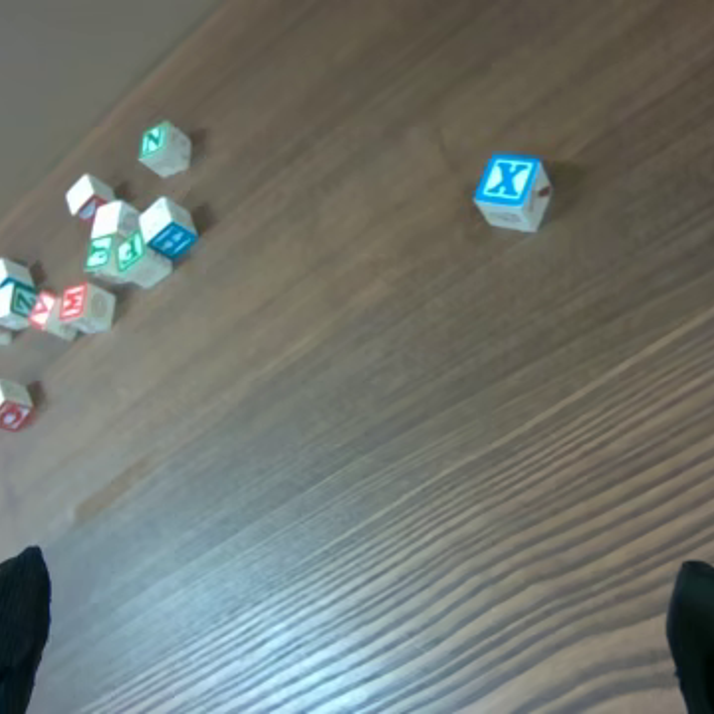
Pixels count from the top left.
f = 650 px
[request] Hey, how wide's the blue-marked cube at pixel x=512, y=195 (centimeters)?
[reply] roughly 4.0 cm
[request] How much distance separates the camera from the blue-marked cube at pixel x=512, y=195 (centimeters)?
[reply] I'd say 34.5 cm.
